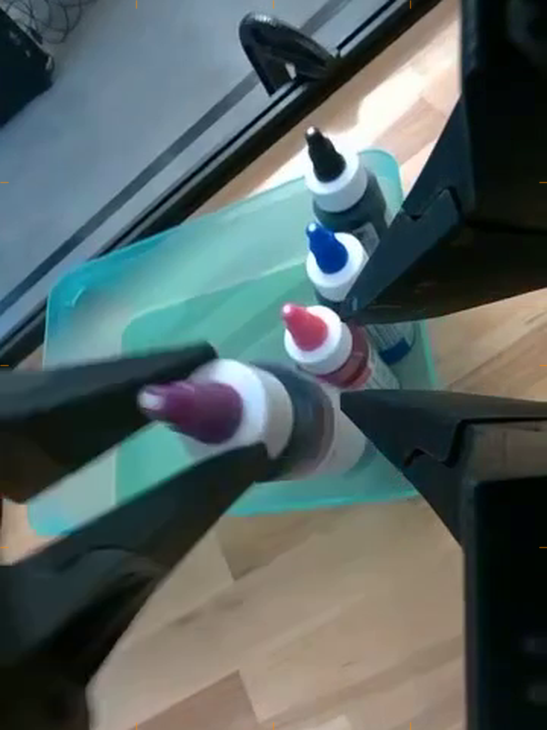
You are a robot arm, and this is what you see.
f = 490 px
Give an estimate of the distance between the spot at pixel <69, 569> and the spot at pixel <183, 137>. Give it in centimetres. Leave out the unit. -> 199.4
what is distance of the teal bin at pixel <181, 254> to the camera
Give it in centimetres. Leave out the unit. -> 40.5
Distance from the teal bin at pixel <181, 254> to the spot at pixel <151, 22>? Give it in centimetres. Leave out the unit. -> 232.7
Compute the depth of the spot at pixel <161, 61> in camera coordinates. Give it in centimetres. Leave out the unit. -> 209.3
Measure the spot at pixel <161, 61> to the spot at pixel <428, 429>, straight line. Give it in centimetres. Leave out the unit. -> 242.3
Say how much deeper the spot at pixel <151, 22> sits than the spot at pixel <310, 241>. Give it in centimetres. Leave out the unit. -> 200.4
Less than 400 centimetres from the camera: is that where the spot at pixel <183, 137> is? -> Yes.
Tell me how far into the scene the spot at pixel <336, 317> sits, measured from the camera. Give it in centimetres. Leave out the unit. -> 21.5
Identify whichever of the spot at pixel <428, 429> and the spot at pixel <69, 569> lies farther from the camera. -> spot at pixel <69, 569>
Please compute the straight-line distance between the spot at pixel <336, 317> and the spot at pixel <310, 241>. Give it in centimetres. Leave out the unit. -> 3.4
